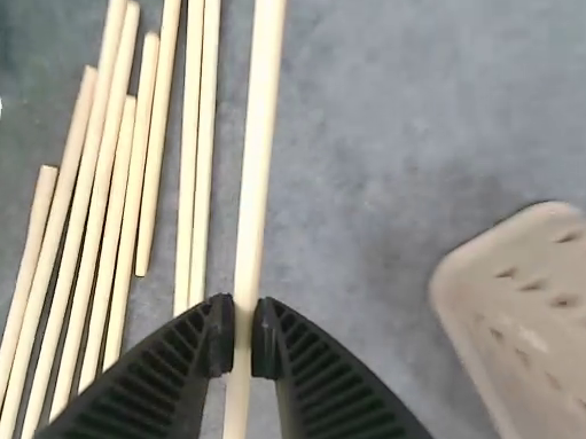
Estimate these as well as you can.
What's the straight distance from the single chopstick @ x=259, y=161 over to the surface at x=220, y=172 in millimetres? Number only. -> 88
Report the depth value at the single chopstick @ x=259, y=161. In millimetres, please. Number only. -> 120
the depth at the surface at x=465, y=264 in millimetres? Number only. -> 220
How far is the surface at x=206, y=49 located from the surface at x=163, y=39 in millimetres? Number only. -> 16
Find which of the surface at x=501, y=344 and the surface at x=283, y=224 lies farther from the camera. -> surface at x=283, y=224
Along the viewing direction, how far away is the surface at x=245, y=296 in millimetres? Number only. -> 131
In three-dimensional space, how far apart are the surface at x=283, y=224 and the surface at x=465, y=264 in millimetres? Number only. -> 79
